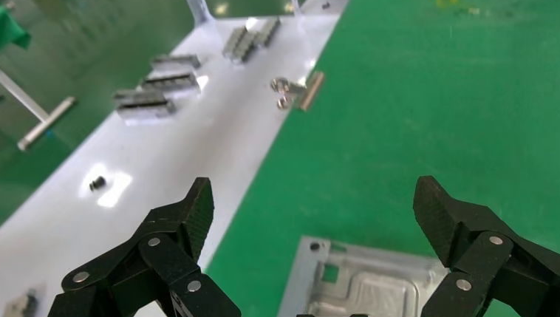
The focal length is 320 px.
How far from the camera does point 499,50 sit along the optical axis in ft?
1.24

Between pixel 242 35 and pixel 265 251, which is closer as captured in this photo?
pixel 265 251

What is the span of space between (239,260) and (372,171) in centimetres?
15.1

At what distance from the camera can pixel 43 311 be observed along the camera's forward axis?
36.9cm

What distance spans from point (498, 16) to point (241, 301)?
1.547 feet

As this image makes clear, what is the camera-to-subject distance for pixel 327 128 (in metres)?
0.37

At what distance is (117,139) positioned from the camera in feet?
1.77

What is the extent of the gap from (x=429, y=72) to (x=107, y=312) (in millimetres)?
399

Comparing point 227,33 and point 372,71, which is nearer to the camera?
point 372,71

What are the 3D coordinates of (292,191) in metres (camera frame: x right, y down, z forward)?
(0.012, 0.033, 0.322)

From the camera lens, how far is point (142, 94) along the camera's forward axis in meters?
0.57

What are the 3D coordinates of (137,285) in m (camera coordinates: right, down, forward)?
(-0.045, 0.040, 0.101)

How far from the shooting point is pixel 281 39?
0.68 metres

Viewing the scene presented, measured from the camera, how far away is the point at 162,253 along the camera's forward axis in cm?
10.2

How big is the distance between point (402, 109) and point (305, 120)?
11.0 centimetres

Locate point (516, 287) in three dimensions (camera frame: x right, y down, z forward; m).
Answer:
(0.074, 0.040, 0.096)

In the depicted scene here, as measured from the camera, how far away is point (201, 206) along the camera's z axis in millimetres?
140

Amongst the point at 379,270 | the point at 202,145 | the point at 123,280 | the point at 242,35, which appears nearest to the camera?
the point at 123,280

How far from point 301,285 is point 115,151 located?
40.3 centimetres

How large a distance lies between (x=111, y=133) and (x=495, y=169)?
554 millimetres

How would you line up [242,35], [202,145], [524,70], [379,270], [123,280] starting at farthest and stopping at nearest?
[242,35] → [202,145] → [524,70] → [379,270] → [123,280]

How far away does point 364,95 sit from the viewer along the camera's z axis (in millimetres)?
386
